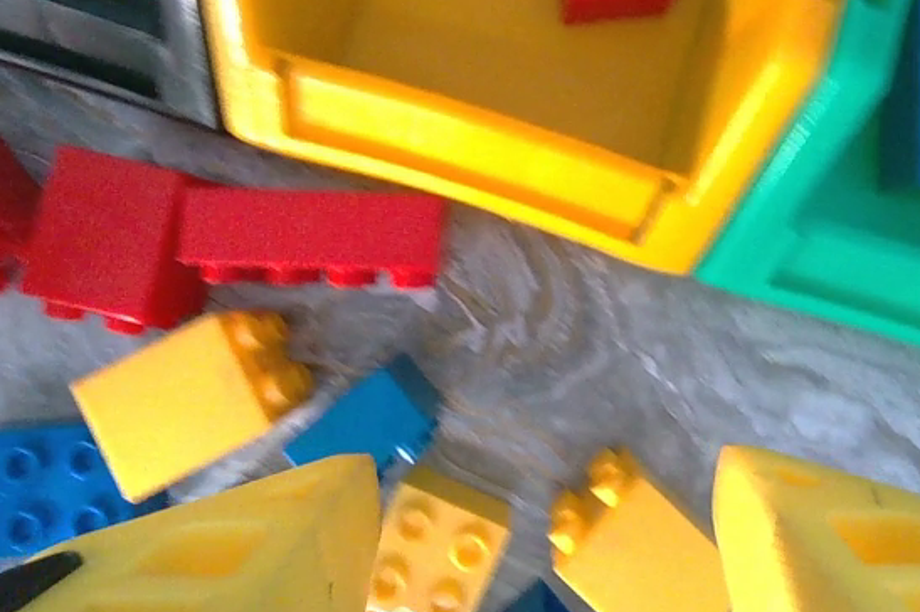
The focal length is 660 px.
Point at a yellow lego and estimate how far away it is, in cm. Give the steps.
Location: (170, 409)
Edge pixels: (167, 336), (226, 453)
Apparent size = √((226 − 167)² + (453 − 336)²) = 131 px
Physical size ≈ 3.2 cm
Distance = focal length × physical size ÷ apparent size = 660 × 3.2 ÷ 131 = 16.1 cm
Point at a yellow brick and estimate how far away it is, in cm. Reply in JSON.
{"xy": [446, 528], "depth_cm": 17.0}
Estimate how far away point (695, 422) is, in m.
0.194
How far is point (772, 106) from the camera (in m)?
0.127
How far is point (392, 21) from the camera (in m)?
0.192
